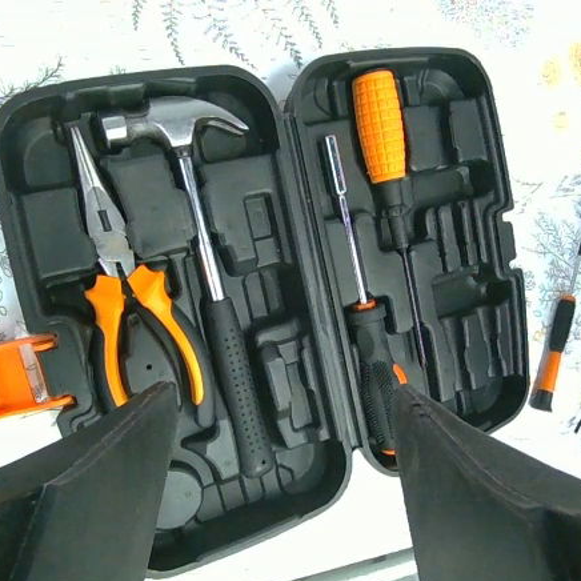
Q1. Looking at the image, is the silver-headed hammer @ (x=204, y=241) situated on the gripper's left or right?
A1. left

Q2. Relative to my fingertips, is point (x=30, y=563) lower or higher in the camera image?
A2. Lower

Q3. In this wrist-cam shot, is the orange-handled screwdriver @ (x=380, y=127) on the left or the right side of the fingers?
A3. right

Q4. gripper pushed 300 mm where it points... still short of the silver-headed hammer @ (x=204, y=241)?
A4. No

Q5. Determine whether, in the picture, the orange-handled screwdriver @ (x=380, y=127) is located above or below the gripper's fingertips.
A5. Above

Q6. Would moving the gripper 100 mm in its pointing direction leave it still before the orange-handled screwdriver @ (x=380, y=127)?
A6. Yes

